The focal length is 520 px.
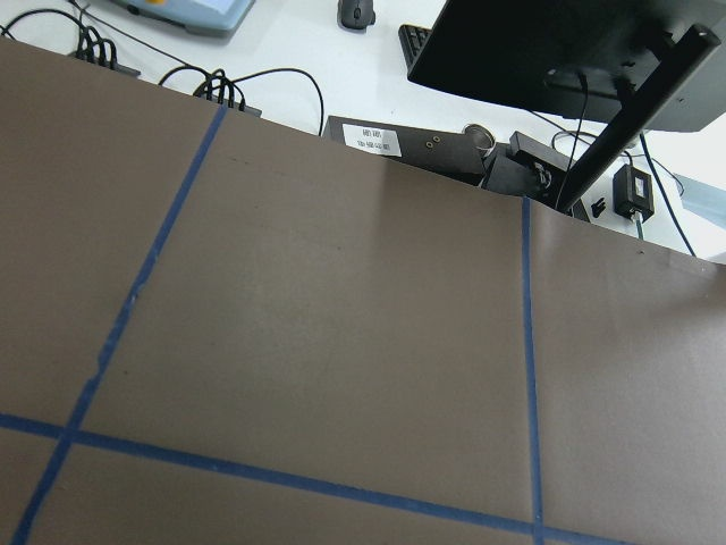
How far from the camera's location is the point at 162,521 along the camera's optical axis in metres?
0.388

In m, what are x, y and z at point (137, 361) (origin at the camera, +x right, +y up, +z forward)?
(-0.192, -0.077, 0.444)

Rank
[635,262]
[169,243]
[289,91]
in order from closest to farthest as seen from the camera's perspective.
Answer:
[169,243]
[635,262]
[289,91]

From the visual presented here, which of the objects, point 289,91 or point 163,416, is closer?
point 163,416

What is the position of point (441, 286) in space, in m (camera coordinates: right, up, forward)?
(0.086, -0.018, 0.582)

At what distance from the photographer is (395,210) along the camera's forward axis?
2.042 ft

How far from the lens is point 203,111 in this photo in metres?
0.615

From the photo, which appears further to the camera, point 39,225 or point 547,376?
point 547,376

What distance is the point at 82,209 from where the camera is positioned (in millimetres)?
503

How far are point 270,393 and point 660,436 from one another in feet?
1.379

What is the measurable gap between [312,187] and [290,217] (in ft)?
0.174

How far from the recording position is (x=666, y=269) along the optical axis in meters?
0.711

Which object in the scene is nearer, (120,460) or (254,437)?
(120,460)

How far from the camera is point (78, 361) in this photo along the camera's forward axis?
430mm

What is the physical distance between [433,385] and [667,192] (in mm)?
760

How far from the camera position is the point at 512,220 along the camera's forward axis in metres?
0.671

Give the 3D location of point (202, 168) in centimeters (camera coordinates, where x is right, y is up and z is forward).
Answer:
(-17.6, 11.1, 57.1)

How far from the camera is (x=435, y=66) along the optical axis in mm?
681

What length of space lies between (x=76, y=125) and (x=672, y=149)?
1095mm

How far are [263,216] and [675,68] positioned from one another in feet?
1.655

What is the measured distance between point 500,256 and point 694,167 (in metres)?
0.714

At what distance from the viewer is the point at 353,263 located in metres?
0.564

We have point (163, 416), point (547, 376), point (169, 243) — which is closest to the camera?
point (163, 416)
